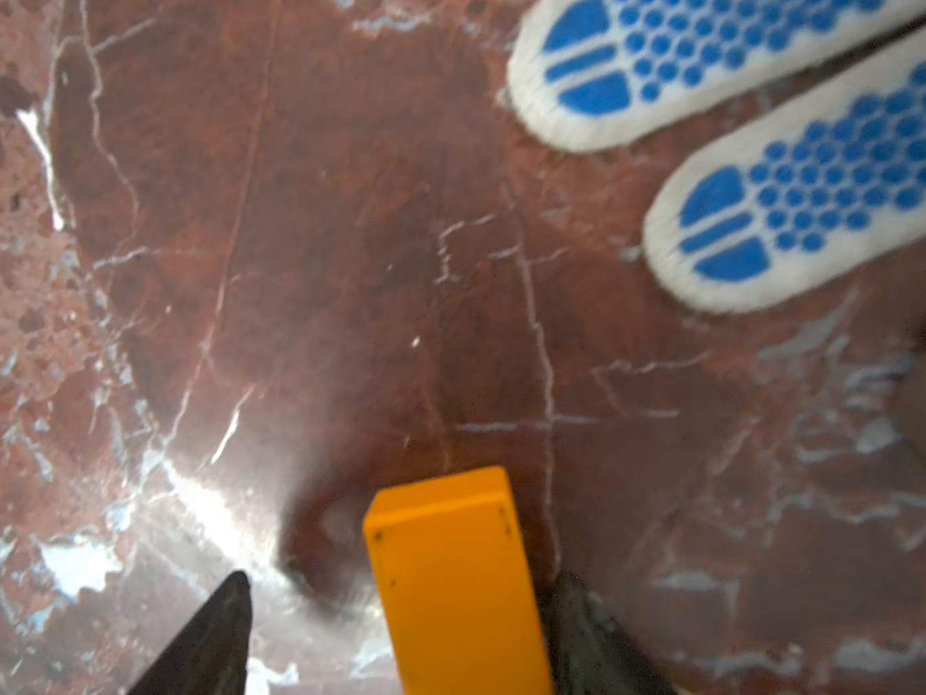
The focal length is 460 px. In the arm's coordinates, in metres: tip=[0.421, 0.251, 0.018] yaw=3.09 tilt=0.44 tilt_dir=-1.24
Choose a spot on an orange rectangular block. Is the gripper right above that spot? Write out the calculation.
Orange rectangular block: pixel (458, 597)
Going straight down, the gripper lands at: (390, 594)
Error right in the picture: about 0.014 m
Error up in the picture: about 0.006 m
Picture right, in the arm's axes = (cos(yaw), sin(yaw)) = (cos(3.09), sin(3.09)) = (-0.999, 0.052)
Picture up, in the arm's axes = (-sin(yaw), cos(yaw)) = (-0.052, -0.999)
Move = error right * picture right + error up * picture up = 0.014 * (-0.999, 0.052) + 0.006 * (-0.052, -0.999) = (-0.014, -0.005) m
Target = tip + move = (0.421, 0.251) + (-0.014, -0.005) = (0.407, 0.246) m
Distance to move = sqrt((-0.014)^2 + (-0.005)^2) = 0.015 m
Lined up (within 0.02 m)? 0.015 < 0.02, so yes
